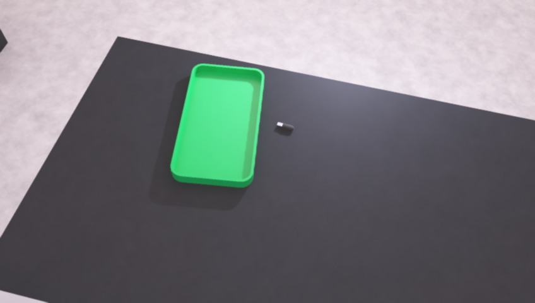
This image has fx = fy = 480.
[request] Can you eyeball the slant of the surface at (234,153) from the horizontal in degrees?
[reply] 0
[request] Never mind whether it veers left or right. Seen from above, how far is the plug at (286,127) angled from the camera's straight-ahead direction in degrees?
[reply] 77
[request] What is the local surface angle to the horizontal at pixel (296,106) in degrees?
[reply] 0
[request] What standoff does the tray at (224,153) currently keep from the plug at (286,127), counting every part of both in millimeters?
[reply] 42
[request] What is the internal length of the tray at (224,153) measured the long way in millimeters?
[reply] 317
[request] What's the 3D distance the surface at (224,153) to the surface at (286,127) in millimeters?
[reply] 160
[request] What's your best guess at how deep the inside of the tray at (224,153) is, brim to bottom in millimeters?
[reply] 20
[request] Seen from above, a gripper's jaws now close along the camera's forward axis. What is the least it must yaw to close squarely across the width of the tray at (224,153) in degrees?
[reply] 85
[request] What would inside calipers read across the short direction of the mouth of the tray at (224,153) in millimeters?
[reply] 168
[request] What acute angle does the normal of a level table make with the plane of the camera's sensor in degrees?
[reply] 56
